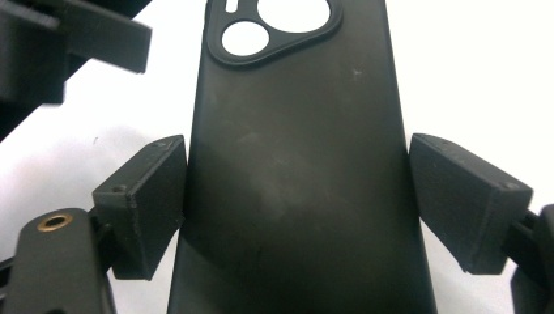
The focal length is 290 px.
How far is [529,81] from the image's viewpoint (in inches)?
6.62

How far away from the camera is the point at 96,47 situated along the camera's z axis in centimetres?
14.0

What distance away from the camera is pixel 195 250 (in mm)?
82

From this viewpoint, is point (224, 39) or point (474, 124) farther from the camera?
point (474, 124)

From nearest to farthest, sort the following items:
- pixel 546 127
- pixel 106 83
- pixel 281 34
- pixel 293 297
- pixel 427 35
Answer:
pixel 293 297, pixel 281 34, pixel 546 127, pixel 427 35, pixel 106 83

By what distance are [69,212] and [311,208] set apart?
0.060 metres

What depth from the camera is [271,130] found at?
0.090m

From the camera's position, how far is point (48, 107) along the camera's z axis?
35.1 centimetres

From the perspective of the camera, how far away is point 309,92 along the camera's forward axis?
0.308 ft

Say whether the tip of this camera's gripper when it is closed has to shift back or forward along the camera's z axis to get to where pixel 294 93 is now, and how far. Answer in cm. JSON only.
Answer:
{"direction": "back", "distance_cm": 1.8}

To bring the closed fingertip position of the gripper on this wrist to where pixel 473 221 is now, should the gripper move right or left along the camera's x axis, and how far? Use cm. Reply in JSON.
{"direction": "right", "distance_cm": 3.7}

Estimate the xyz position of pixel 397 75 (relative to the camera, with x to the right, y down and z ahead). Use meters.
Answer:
(0.087, -0.059, 0.204)

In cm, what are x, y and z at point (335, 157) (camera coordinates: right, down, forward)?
(1.8, 0.0, 8.7)

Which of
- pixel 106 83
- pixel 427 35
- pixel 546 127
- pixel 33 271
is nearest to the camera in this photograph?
pixel 33 271

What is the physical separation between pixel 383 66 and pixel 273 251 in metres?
0.071

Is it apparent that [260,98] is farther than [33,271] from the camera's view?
Yes

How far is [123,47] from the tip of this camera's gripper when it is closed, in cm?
11.0

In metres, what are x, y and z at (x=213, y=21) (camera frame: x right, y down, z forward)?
(-0.023, -0.050, 0.104)

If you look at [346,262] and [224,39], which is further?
[224,39]

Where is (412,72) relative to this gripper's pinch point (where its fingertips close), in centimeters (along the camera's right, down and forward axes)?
(8.7, -6.6, 8.8)

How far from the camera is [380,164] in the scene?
0.087m

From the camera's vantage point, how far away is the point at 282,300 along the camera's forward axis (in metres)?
0.077

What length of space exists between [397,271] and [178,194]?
6.6 centimetres

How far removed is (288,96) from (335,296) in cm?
6.1

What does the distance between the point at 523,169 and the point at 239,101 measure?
0.499ft

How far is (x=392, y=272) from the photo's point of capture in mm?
78

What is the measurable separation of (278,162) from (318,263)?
1.22 inches
